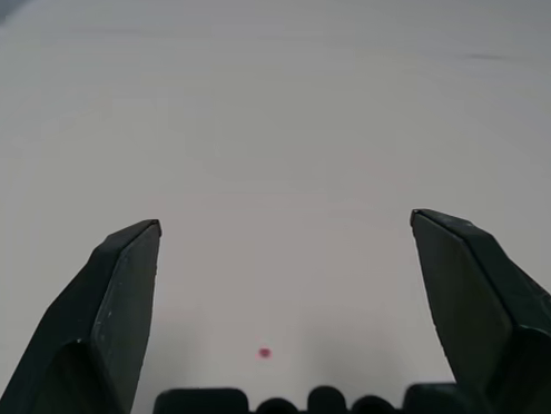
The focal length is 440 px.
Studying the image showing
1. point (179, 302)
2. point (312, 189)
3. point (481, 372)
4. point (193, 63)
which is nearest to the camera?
point (481, 372)

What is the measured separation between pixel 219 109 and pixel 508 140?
22.2cm

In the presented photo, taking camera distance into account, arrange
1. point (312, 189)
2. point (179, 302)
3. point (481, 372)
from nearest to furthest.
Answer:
point (481, 372) → point (179, 302) → point (312, 189)

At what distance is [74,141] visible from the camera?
0.269 metres

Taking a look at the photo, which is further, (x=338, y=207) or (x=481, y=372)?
(x=338, y=207)

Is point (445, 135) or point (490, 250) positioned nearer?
point (490, 250)

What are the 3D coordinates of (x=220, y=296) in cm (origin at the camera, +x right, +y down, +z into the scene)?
(-2.4, 4.0, 19.5)

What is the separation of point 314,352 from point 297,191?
105mm

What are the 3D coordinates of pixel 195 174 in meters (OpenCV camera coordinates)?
(-0.048, -0.019, 0.260)

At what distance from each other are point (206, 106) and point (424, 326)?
0.215m

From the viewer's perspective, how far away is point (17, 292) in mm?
180

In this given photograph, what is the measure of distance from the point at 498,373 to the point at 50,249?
0.189m

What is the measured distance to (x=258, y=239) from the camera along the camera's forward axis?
0.226 meters

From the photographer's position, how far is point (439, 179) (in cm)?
28.9

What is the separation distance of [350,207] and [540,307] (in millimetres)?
177

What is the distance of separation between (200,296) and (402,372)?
0.090 meters

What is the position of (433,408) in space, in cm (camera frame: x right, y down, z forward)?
(2.4, 3.0, 6.6)

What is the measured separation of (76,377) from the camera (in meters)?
0.075

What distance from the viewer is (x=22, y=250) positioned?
0.198 m

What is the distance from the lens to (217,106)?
326 mm

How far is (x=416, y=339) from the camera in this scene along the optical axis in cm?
19.2

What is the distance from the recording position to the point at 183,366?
0.167 meters

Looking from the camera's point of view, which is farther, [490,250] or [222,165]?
[222,165]
